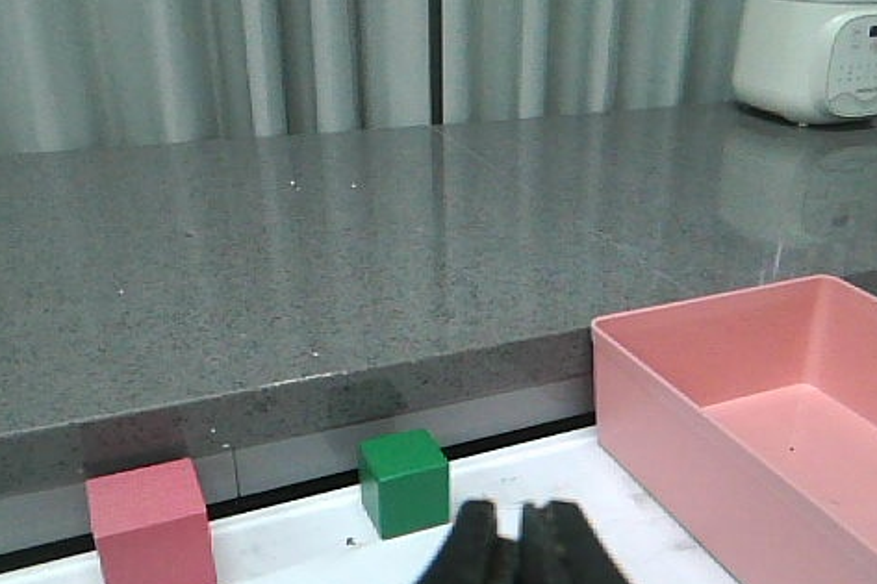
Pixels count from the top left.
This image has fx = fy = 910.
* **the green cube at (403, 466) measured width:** 60 mm
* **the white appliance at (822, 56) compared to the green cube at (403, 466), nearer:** the green cube
